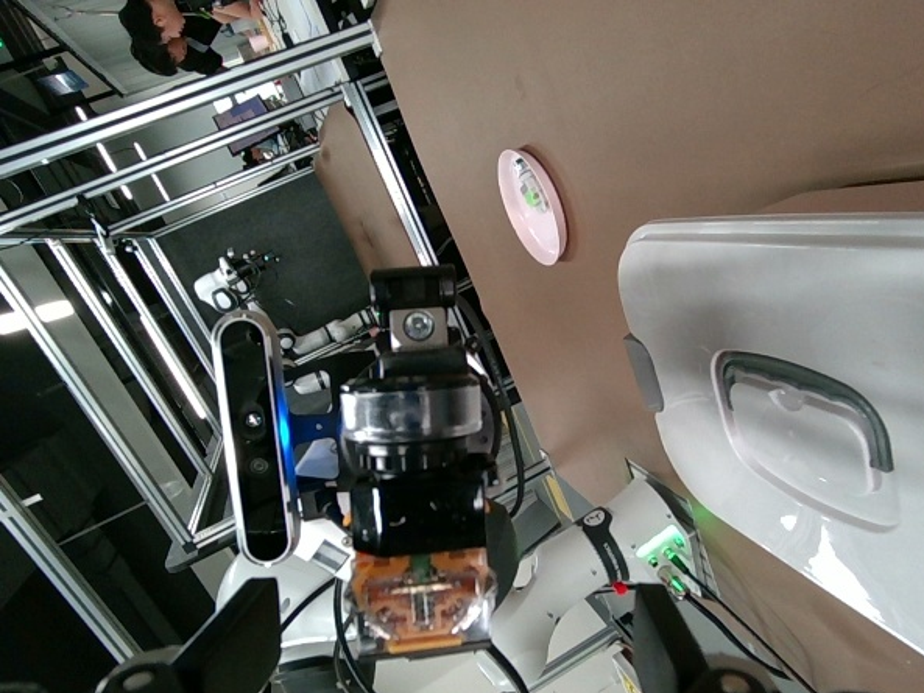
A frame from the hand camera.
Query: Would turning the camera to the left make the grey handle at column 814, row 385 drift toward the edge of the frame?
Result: yes
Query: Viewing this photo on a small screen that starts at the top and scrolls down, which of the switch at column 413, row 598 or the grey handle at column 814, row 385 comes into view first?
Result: the grey handle
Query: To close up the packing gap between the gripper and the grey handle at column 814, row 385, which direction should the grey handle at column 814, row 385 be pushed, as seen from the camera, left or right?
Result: left
